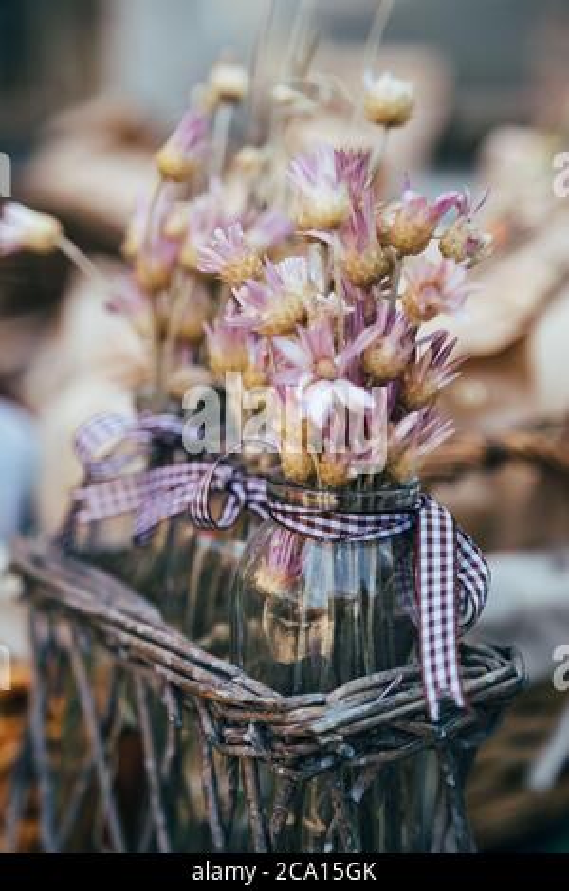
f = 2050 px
**Question:** Let's figure out how wide the glass jar at (334,647) is. Report lengths in inches.
**Answer:** About 2.4 inches.

**Question:** what length is the ribbon tail at (439,607)
Report lengths in inches.
**Answer:** About 2.9 inches.

**Question:** Between the jar rim at (346,497) and the glass jar at (334,647), which object is physically bigger?
**Answer:** The glass jar.

**Question:** How far off is the glass jar at (334,647) from whoever took this picture? Report lengths in inches.
**Answer:** About 27.1 inches.

**Question:** dist the jar rim at (346,497) to the ribbon tail at (439,607)? Report lengths in inches.
**Answer:** About 1.9 inches.

